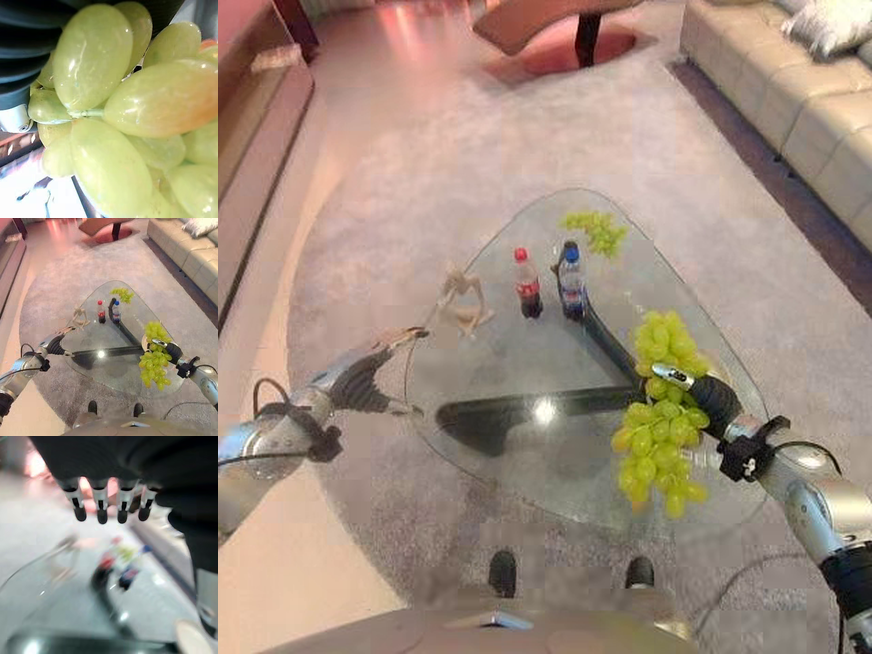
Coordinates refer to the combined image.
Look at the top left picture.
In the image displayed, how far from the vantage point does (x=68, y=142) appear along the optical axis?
0.07m

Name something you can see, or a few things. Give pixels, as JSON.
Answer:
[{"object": "grapes", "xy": [145, 118]}]

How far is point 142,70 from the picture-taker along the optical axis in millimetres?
62

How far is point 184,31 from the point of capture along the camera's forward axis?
0.08 metres

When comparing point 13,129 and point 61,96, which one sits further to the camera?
point 13,129

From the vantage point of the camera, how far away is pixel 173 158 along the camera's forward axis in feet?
0.21

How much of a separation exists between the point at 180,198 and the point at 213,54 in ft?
0.21

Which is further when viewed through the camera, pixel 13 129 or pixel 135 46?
pixel 13 129

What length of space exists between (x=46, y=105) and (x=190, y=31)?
0.280 ft

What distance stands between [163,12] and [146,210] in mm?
93

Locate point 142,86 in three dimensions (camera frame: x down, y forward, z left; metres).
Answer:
(-0.009, 0.058, -0.013)

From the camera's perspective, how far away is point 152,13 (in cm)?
7.4

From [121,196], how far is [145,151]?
0.90 inches

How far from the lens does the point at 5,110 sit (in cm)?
7.6

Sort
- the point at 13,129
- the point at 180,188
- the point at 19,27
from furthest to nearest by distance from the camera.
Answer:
1. the point at 13,129
2. the point at 180,188
3. the point at 19,27

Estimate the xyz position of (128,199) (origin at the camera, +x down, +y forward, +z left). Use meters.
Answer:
(0.033, 0.051, -0.007)

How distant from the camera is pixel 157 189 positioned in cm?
6.4

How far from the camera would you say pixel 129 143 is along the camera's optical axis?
0.06 metres
